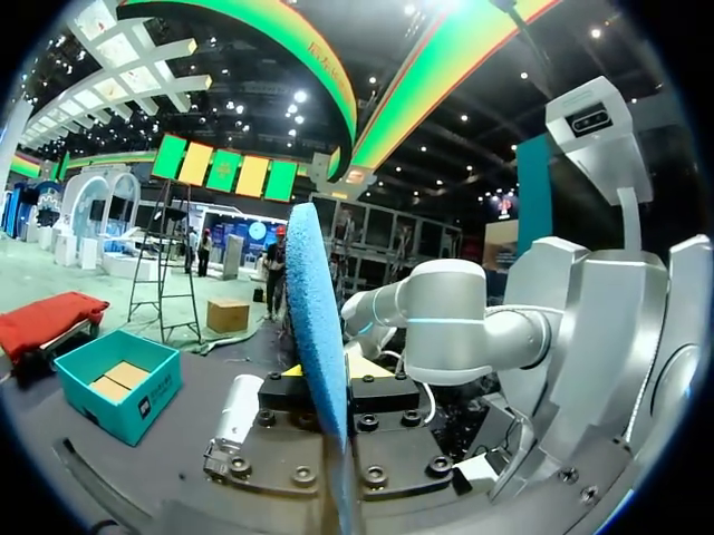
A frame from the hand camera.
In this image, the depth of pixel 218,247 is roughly 6.608 m.
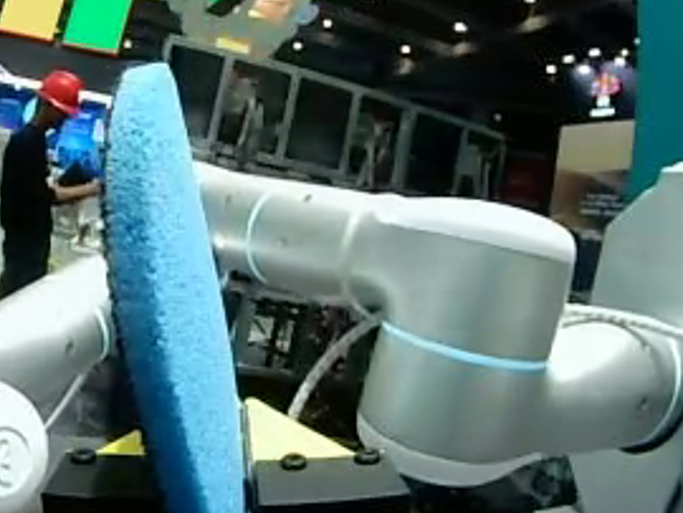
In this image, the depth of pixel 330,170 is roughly 2.387 m.
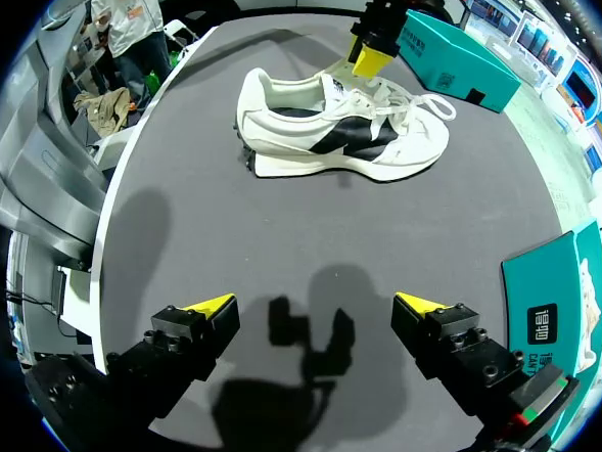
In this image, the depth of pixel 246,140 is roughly 0.223 m.
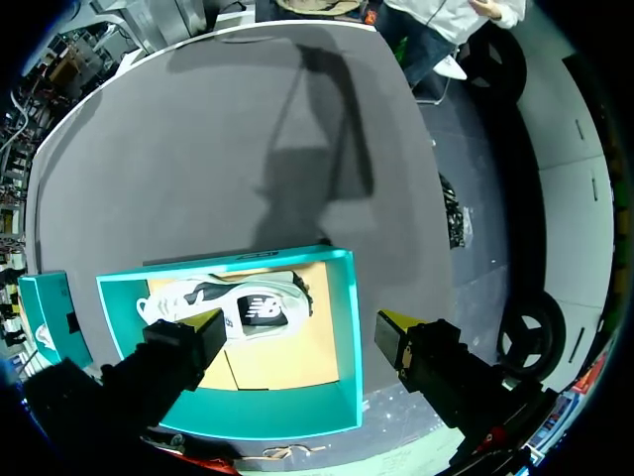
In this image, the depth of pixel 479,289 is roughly 1.282 m.
